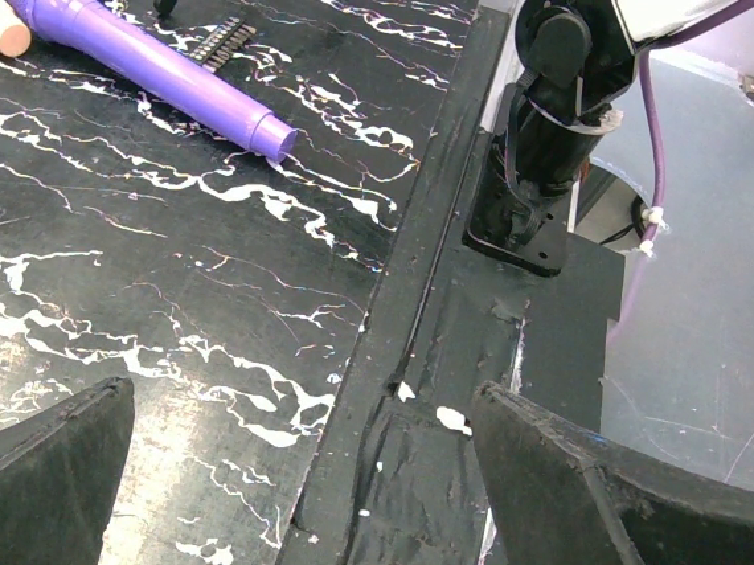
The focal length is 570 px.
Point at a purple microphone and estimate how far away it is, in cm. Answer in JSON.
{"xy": [131, 46], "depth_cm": 39.0}
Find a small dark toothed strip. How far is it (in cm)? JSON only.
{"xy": [232, 32], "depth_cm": 46.3}
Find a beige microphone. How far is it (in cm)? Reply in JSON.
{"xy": [5, 33], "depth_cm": 39.3}
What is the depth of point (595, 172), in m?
0.460
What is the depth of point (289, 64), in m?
0.463
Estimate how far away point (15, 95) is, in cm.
39.0
